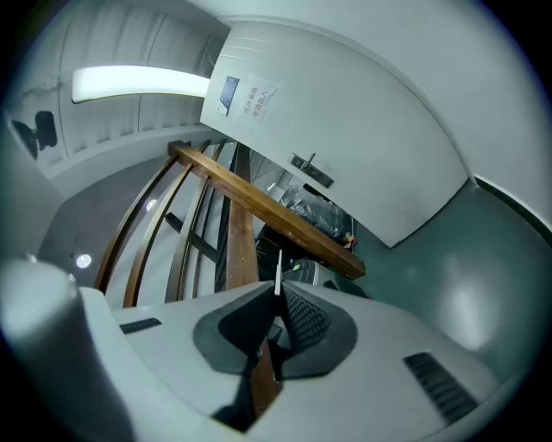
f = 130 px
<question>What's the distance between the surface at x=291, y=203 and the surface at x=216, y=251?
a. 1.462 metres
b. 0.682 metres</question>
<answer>a</answer>
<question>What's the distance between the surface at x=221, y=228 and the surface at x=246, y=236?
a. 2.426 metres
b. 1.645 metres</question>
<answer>b</answer>
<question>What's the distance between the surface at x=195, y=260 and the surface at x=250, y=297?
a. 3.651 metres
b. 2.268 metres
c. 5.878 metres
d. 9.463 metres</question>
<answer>b</answer>
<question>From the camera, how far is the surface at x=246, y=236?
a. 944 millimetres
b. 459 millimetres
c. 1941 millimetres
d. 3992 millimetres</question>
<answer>a</answer>
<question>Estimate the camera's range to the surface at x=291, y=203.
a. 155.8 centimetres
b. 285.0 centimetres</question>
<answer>a</answer>
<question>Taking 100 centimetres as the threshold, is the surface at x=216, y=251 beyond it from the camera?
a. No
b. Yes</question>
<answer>b</answer>
